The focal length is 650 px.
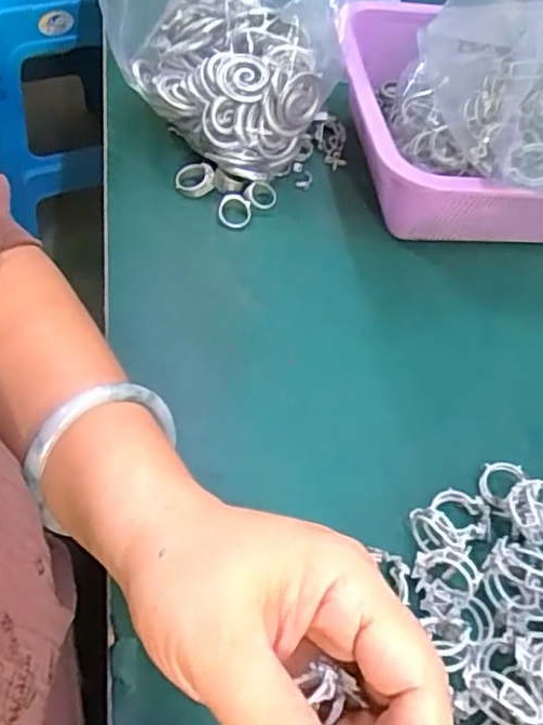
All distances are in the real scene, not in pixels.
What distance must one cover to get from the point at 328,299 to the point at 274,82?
0.518ft

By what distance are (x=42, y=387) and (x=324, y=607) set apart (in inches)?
5.66

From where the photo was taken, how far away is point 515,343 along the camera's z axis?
0.439m

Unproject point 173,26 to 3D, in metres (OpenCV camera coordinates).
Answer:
(-0.076, -0.261, 0.486)

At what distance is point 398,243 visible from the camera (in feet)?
1.572

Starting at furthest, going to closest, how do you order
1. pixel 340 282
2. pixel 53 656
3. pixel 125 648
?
pixel 340 282
pixel 125 648
pixel 53 656

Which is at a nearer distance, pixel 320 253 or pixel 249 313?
pixel 249 313

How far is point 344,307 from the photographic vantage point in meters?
0.430

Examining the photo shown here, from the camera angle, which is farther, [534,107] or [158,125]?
[158,125]

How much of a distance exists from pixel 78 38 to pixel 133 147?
73.8 cm

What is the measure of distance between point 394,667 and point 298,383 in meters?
0.218

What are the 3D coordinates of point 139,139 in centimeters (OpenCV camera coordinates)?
(-10.3, -17.4, 49.3)

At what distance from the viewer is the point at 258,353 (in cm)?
39.9

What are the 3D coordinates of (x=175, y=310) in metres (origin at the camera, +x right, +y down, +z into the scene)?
(-0.062, -0.034, 0.417)

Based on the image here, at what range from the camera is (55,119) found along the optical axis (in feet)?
5.304

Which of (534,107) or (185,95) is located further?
(185,95)

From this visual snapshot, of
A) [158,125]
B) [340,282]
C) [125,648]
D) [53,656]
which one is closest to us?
[53,656]

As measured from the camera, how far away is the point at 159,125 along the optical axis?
19.54 inches

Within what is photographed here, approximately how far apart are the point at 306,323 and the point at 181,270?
92mm

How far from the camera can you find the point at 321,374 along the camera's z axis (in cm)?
39.9

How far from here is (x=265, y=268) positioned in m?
0.436

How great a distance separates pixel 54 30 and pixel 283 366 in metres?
0.953

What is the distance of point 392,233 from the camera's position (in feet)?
1.568
